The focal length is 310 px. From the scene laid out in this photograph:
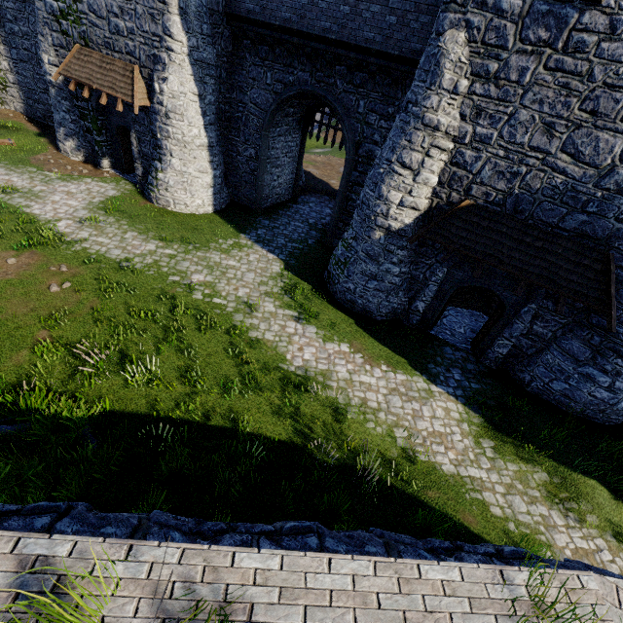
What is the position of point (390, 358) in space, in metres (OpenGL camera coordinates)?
(2.91, -1.73, -11.41)

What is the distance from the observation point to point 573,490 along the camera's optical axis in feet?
28.0

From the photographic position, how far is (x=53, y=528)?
314 centimetres

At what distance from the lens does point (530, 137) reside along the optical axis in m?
8.66

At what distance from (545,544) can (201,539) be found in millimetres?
8462

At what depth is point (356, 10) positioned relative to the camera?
37.6ft

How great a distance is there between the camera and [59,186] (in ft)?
52.9

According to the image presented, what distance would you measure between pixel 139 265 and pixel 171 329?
4.13m

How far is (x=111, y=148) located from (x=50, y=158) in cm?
362

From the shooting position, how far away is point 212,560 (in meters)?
2.33

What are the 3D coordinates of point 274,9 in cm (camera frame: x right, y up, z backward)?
(-154, 1241, -1279)

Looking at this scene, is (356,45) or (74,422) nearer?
(74,422)

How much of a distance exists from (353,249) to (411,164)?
11.8ft

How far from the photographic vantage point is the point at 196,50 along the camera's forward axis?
13281 mm

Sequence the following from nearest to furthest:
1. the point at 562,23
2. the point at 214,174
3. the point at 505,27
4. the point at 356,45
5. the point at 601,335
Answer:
the point at 562,23 → the point at 505,27 → the point at 601,335 → the point at 356,45 → the point at 214,174

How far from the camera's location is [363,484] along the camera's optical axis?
739 centimetres

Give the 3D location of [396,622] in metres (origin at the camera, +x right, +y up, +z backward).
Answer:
(0.62, -2.27, -2.27)

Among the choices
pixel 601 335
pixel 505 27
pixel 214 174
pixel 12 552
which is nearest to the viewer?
pixel 12 552

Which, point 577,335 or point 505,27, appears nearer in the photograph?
point 505,27

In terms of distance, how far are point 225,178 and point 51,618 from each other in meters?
19.8

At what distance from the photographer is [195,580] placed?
7.29ft

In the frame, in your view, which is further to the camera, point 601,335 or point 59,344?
point 601,335

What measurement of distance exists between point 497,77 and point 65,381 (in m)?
14.2
